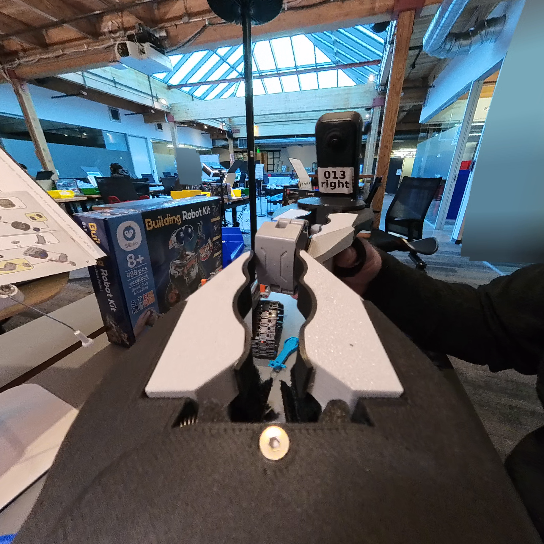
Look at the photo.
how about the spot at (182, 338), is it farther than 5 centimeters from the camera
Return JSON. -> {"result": true}
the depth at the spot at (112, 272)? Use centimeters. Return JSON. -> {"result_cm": 35.5}
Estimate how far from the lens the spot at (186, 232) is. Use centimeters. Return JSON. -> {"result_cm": 49.8}
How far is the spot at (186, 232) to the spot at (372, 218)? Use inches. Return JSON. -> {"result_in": 15.4}
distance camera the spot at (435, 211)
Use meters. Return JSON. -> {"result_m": 4.921}
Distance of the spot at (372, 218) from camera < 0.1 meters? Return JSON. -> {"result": false}
